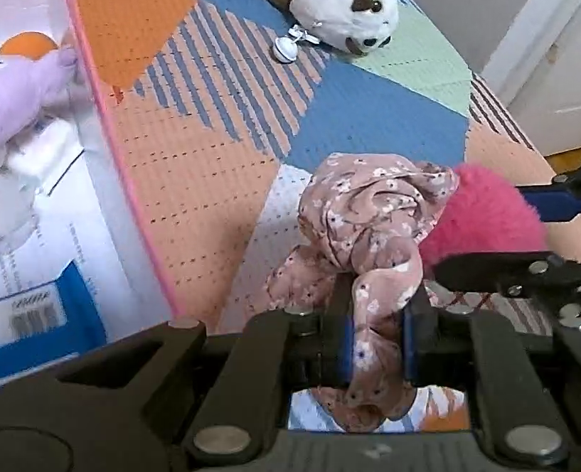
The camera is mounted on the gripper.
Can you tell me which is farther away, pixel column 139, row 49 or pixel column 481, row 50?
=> pixel column 481, row 50
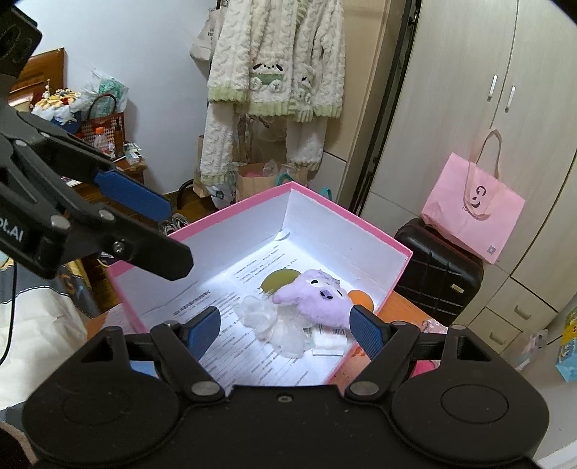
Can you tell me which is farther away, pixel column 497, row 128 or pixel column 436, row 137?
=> pixel column 436, row 137
